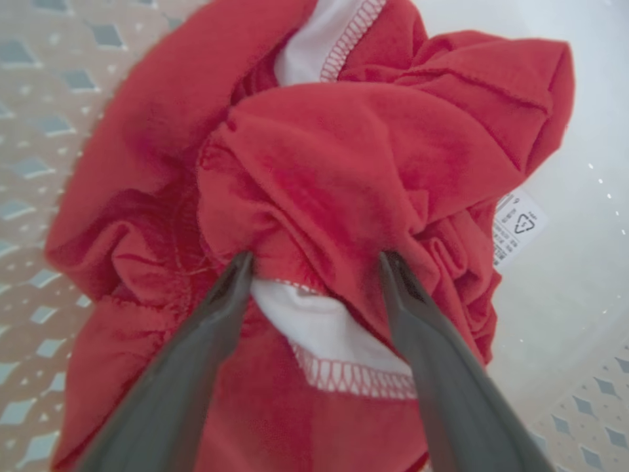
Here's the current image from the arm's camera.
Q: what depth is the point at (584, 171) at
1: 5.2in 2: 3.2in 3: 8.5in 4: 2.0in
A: 1
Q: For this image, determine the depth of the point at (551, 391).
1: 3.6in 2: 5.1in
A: 2
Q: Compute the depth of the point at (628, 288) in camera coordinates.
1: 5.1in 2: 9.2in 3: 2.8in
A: 1
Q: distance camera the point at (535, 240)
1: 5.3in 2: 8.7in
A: 1
